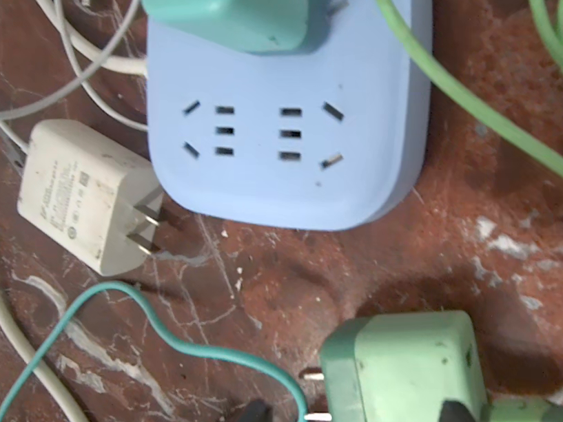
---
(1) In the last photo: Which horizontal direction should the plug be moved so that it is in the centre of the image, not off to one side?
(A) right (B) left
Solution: A
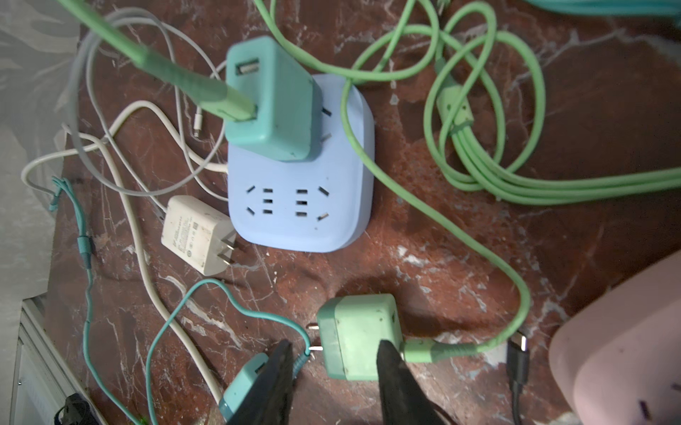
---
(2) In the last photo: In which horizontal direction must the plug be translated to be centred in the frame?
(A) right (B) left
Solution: A
